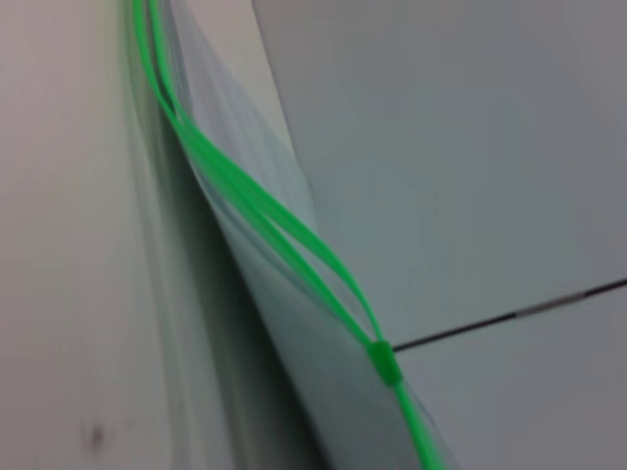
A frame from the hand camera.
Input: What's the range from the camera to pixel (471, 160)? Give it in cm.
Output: 45.1 cm
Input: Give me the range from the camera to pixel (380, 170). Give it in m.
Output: 0.484 m
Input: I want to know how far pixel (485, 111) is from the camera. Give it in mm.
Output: 450 mm
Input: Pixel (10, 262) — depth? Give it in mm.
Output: 164 mm
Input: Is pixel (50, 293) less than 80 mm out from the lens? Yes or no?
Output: no
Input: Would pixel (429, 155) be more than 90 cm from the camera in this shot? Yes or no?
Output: no
